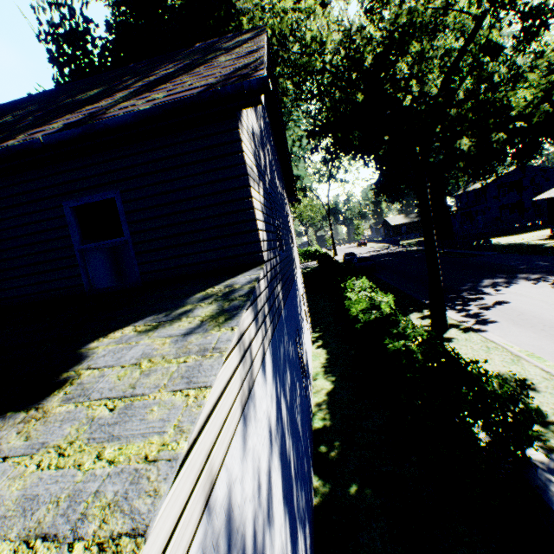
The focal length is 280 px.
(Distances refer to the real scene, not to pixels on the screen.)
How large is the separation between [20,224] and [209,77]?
4.01 metres

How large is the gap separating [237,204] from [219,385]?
3.01 meters

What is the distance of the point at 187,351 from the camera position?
2184 mm

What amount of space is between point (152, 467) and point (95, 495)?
233 millimetres

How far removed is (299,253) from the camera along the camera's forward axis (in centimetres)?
6138

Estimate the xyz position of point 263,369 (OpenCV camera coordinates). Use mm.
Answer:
(-148, 1019, 3062)

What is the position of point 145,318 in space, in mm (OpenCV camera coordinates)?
(-1453, 465, 3068)

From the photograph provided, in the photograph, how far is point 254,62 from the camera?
4.52 metres

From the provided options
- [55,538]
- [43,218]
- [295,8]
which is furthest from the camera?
[295,8]

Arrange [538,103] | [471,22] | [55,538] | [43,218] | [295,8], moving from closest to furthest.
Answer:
1. [55,538]
2. [43,218]
3. [471,22]
4. [295,8]
5. [538,103]

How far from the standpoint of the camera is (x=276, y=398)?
11.4ft

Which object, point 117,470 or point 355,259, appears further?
point 355,259

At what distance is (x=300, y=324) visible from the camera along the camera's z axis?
28.8 ft

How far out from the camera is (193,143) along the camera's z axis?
4.16 meters

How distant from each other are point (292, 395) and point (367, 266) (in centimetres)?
2744

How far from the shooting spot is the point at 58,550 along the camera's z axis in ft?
3.29

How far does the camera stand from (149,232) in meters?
4.43

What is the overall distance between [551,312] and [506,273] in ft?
29.7

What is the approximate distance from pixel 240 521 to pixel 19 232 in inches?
220

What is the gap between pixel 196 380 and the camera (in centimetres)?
181

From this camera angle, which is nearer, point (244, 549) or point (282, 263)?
point (244, 549)

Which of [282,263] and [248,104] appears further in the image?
[282,263]

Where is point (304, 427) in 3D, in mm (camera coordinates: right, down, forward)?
(545, 3001, 5535)
